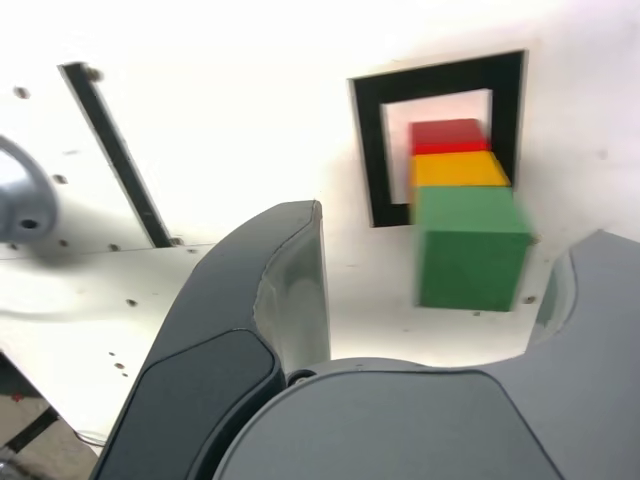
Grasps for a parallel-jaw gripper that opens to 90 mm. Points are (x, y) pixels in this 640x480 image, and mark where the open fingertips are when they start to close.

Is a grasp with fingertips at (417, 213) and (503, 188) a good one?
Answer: No

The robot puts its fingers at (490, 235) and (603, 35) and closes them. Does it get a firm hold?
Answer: No

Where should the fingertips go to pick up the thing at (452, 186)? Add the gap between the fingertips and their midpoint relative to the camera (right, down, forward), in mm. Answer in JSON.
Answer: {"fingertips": [[374, 222], [548, 233]], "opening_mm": 76, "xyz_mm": [64, -6, 174]}

